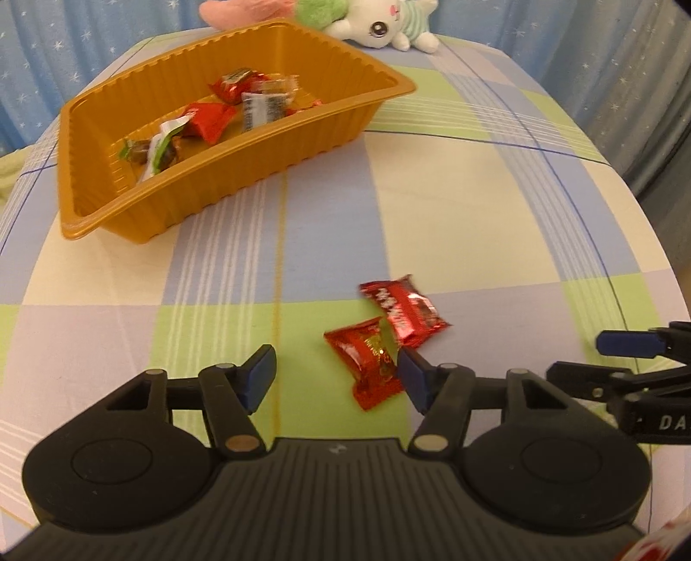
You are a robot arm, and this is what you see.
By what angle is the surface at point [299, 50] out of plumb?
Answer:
12 degrees
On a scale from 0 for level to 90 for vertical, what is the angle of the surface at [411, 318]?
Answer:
7 degrees
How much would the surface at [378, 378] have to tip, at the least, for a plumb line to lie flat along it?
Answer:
57 degrees
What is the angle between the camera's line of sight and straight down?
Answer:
29 degrees
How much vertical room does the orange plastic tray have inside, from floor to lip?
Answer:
6.2 centimetres
